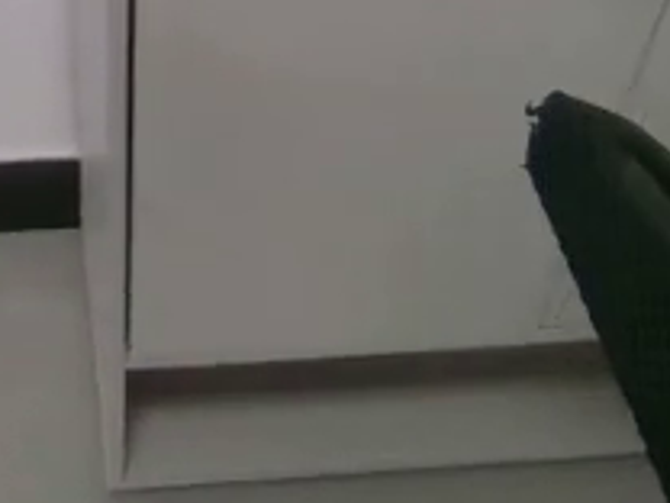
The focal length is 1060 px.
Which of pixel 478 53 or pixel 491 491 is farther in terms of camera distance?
pixel 491 491

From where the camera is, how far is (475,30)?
1.890 feet

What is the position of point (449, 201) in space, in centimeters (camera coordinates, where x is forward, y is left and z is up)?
(65.9, -6.3, 3.0)

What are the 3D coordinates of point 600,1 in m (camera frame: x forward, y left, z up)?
(0.588, -0.133, 0.131)

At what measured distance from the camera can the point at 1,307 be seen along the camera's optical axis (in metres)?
0.873

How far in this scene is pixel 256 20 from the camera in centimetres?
52.8

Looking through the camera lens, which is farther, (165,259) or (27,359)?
(27,359)

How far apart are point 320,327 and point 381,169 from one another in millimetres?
132

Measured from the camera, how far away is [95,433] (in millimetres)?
823

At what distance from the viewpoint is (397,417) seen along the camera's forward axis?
86.9 cm

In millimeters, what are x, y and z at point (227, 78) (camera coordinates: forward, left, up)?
(547, 57, 90)

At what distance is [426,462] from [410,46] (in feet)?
1.297

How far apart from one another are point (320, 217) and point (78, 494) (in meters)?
0.314

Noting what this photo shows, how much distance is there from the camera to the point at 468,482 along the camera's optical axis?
0.871 m

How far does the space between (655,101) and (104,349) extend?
366 mm

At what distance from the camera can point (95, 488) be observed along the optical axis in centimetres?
79.3

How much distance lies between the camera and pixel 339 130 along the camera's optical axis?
59.5 centimetres

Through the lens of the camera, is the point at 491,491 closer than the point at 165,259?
No

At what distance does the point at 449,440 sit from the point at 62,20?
1.477 ft

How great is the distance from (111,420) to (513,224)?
29.4cm

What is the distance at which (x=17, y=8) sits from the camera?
80.3cm
